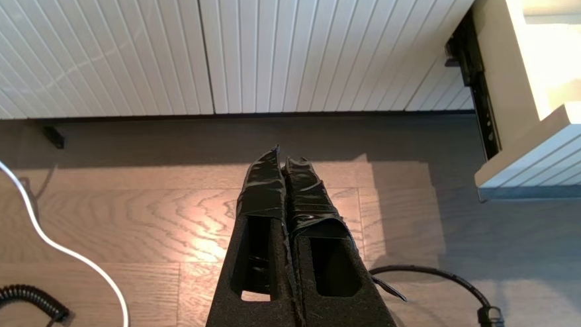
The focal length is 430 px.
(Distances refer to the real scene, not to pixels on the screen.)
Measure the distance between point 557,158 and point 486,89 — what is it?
0.366 ft

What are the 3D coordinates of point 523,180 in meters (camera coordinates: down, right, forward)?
(0.019, 0.246, 0.494)

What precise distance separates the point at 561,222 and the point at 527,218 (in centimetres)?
5.6

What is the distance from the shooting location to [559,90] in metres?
0.53

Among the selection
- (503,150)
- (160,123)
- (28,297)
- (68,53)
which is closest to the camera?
(503,150)

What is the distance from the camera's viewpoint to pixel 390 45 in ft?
1.84

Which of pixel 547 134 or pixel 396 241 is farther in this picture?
pixel 396 241

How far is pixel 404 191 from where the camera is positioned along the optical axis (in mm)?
789

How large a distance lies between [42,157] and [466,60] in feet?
2.29

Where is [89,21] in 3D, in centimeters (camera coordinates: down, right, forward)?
(-15.9, -22.4, 46.7)

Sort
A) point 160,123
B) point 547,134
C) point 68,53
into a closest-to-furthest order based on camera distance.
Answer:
point 547,134
point 68,53
point 160,123

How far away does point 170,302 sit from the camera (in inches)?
26.48

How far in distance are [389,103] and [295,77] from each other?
168 millimetres

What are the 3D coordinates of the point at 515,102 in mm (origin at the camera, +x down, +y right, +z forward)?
(-60, 222, 465)

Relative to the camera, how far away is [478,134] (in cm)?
84.7

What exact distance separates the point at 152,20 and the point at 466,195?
0.60 meters

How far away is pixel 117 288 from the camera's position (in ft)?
2.20

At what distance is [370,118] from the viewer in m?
0.84

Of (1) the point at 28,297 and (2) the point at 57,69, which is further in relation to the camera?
(1) the point at 28,297

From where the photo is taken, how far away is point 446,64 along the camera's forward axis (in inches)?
23.17

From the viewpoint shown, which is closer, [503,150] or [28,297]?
[503,150]

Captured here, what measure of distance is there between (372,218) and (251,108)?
286 millimetres

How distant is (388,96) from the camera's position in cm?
66.9
